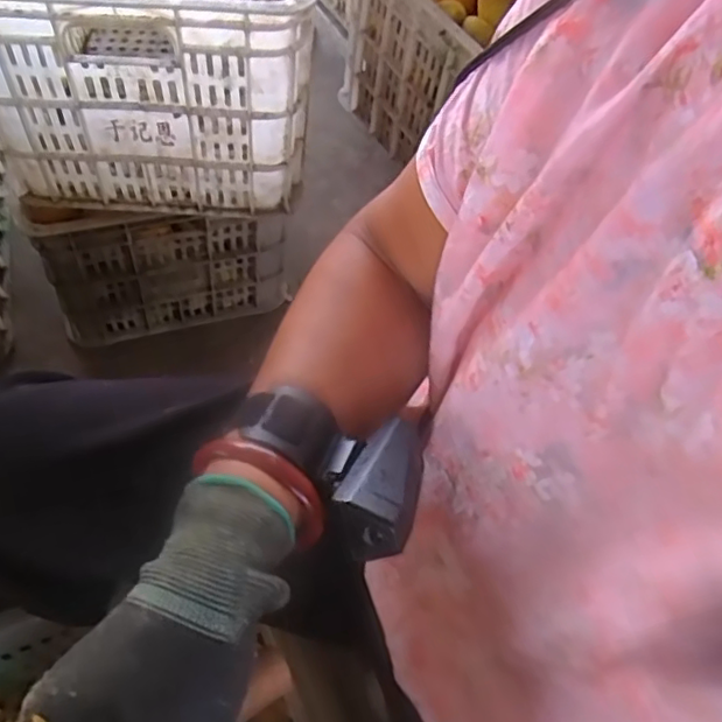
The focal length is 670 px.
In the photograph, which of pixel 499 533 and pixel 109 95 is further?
pixel 109 95

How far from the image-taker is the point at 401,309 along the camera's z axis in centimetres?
35.0

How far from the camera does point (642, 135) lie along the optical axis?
0.233 m

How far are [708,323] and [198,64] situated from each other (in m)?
0.510

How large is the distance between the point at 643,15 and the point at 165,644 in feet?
0.895

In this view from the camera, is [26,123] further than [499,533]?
Yes

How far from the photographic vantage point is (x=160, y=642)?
0.244 metres

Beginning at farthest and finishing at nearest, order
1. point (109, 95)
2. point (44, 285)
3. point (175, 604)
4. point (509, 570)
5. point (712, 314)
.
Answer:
point (44, 285) > point (109, 95) > point (509, 570) > point (175, 604) > point (712, 314)

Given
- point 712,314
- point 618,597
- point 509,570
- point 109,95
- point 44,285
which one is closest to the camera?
point 712,314

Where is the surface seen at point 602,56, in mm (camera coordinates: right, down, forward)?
(84, -109, 238)

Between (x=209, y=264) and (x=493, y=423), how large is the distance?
2.151ft

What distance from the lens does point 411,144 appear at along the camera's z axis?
967 millimetres

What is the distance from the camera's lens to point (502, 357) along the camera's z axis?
309 millimetres

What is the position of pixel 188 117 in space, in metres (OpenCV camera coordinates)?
(-0.174, -0.246, 0.632)

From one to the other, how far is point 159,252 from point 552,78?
67.7cm

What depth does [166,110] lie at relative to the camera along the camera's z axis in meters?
0.626

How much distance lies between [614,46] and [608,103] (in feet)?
0.063

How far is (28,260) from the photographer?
1027mm

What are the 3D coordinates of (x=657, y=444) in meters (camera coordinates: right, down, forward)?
(0.105, 0.029, 0.261)

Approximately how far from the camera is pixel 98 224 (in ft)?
2.439

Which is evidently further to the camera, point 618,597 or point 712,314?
point 618,597

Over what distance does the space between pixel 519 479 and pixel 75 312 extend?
2.388 ft

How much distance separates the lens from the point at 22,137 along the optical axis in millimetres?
659
